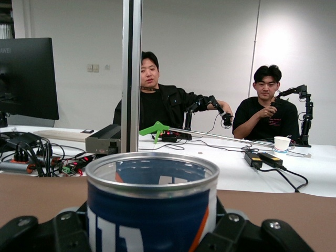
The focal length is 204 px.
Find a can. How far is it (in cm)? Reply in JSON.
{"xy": [152, 199], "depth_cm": 9.0}
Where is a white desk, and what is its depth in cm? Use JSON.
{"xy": [239, 176], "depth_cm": 71.5}
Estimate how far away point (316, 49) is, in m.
3.134
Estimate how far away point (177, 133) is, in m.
1.153
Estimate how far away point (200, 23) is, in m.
3.147
